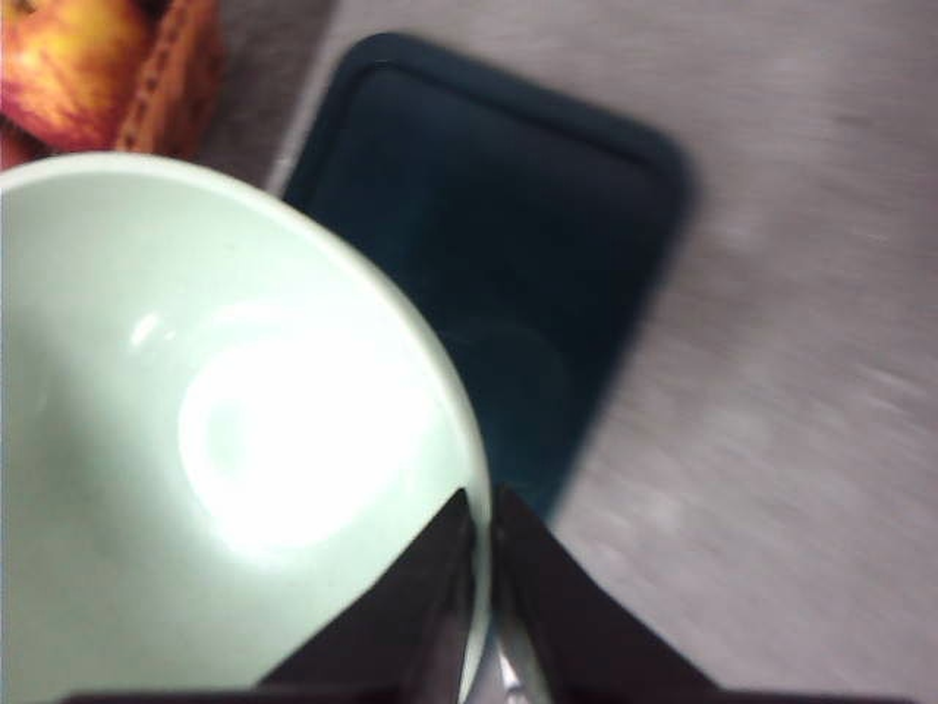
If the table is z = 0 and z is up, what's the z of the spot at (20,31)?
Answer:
roughly 7.6cm
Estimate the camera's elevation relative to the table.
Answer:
roughly 26.7cm
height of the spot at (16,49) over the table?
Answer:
roughly 7.5cm
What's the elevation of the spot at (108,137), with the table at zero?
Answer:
roughly 4.8cm
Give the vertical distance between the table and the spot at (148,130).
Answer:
roughly 6.9cm
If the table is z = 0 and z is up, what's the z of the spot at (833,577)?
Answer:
roughly 0.0cm
